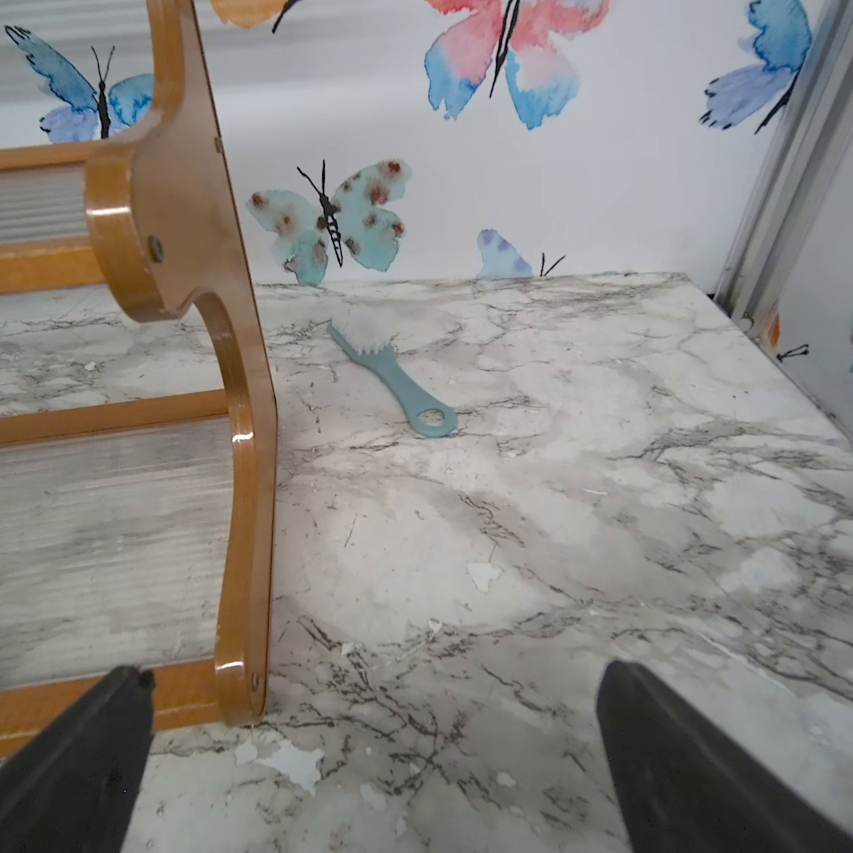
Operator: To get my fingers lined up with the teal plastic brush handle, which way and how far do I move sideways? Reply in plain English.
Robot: For the teal plastic brush handle: 0.011 metres right.
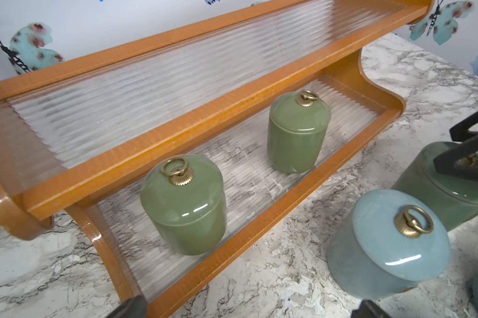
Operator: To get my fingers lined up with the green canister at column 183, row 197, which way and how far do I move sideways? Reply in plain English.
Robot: For the green canister at column 183, row 197: 0.053 metres left.
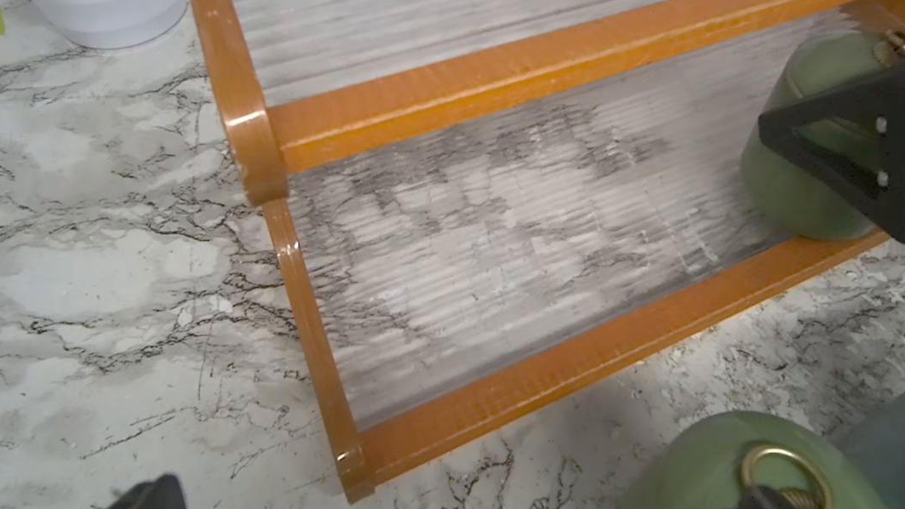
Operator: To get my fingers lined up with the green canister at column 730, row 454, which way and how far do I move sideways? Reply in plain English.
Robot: For the green canister at column 730, row 454: 0.088 metres right.
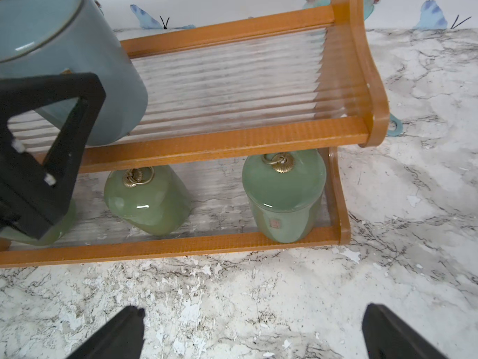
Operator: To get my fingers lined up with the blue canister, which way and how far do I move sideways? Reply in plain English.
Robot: For the blue canister: 0.117 metres left.
